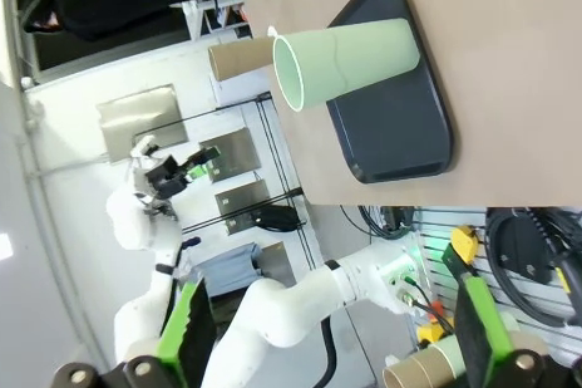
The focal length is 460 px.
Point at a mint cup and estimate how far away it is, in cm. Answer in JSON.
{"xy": [326, 63], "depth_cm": 47.4}
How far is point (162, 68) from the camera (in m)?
4.102
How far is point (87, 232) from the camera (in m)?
3.680
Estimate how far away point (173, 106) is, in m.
4.088
